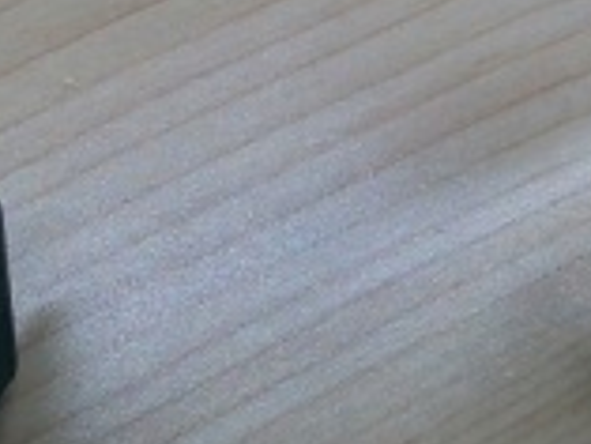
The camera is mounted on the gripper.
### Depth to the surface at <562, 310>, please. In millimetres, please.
Around 110mm.

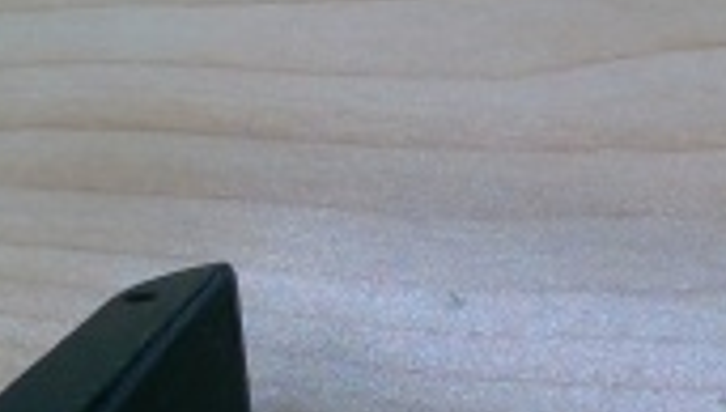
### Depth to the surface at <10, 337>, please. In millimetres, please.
Around 115mm.

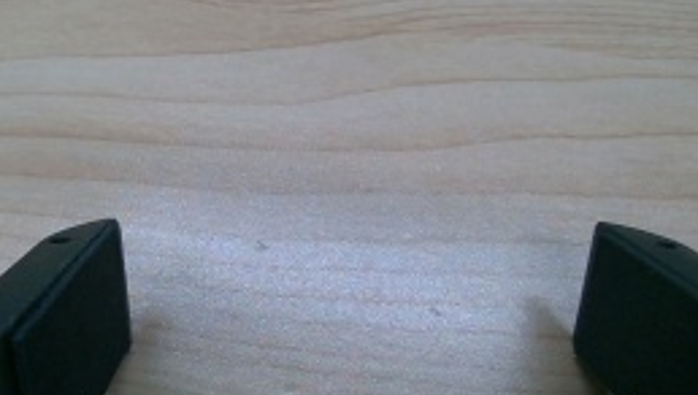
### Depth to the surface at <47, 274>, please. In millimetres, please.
Around 64mm.

